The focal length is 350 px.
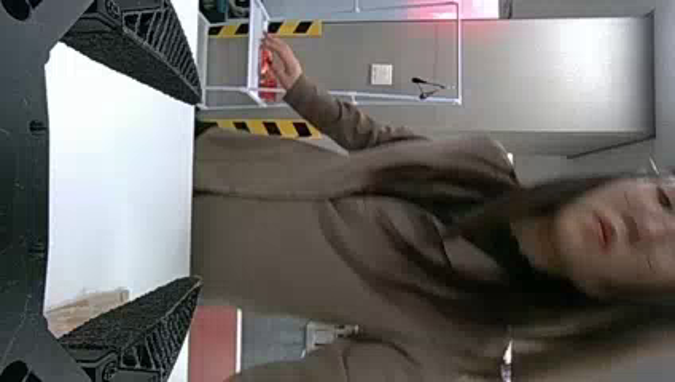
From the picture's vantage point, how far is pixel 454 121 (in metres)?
2.002

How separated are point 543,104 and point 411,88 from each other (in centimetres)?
75.6

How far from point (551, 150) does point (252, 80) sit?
2.124 metres

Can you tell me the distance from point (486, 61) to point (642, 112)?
90.4cm

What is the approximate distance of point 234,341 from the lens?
292.4cm

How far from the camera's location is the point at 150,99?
44.6 centimetres

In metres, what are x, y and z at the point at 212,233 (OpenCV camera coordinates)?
(-0.214, 0.075, 0.590)

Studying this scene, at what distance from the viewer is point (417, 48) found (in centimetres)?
205.2

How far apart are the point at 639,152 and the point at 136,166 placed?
259.6 centimetres

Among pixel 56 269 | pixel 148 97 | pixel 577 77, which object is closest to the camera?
pixel 56 269

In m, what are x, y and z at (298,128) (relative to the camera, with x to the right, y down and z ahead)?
(-0.239, -0.376, 2.108)

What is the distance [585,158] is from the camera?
252.6 cm

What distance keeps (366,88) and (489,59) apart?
2.392 feet

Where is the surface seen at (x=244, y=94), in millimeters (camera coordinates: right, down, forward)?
(-569, -580, 2102)

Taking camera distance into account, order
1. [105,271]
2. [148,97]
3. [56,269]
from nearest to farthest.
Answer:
1. [56,269]
2. [105,271]
3. [148,97]

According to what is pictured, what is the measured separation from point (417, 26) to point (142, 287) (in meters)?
2.101

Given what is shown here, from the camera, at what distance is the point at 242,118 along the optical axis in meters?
2.118

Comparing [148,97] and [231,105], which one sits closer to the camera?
[148,97]

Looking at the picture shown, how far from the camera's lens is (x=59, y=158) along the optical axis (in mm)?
317

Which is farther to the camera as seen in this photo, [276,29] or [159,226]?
[276,29]

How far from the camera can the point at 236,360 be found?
9.795 feet

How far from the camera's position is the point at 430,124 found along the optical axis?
2015 mm

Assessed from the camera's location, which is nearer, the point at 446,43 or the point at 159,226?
the point at 159,226
